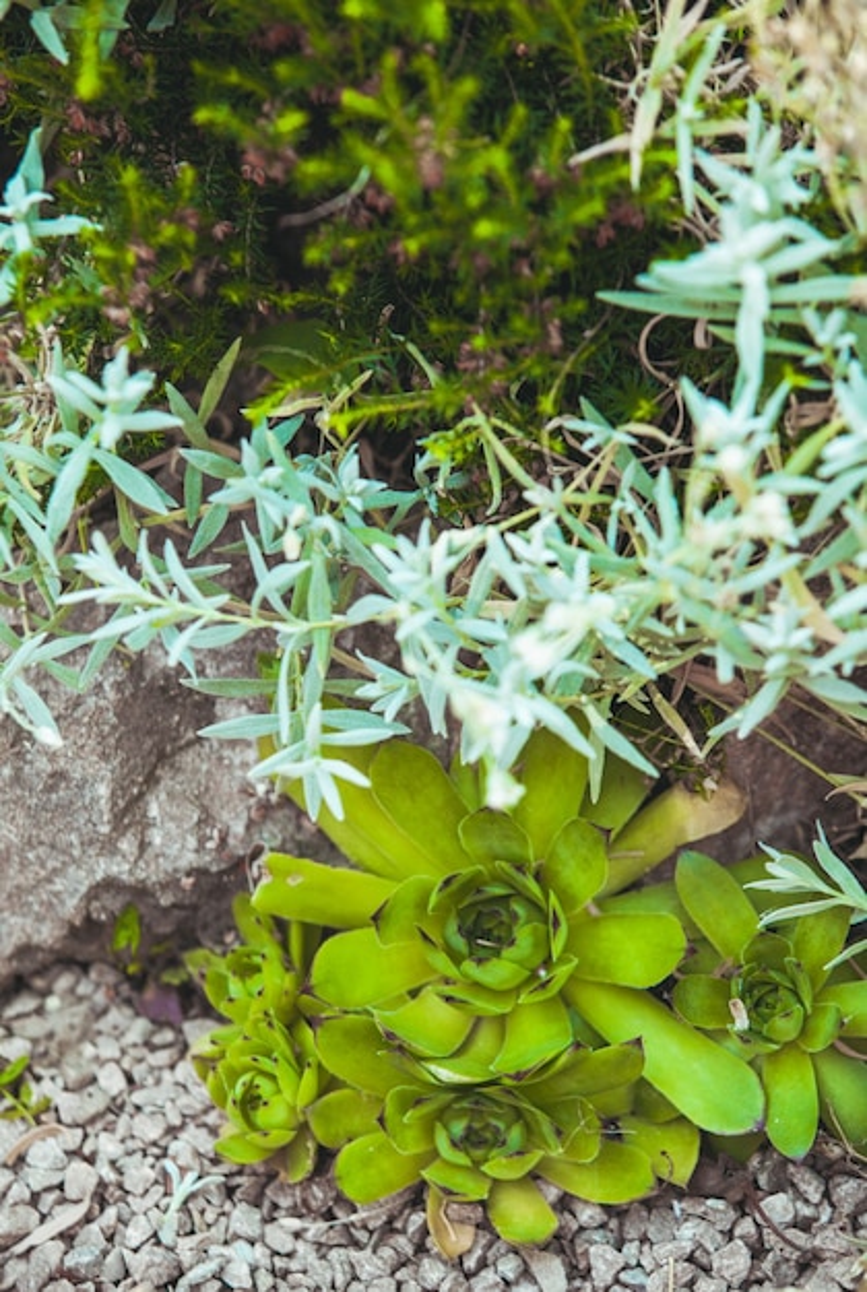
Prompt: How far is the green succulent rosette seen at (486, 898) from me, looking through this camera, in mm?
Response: 557

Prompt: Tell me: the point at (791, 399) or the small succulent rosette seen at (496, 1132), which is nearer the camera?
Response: point at (791, 399)

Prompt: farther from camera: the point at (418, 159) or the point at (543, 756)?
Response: point at (543, 756)

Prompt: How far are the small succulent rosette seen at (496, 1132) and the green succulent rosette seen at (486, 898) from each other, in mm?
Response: 63

